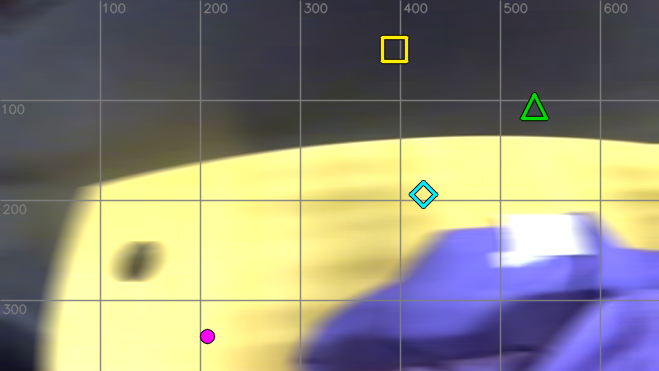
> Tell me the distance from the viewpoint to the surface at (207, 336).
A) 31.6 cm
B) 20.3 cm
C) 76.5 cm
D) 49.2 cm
A) 31.6 cm
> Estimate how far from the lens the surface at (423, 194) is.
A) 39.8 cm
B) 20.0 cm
A) 39.8 cm
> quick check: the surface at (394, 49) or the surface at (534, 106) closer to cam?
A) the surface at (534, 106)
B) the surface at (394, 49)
B) the surface at (394, 49)
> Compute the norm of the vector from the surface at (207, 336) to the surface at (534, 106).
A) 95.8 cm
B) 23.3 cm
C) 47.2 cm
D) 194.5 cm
C) 47.2 cm
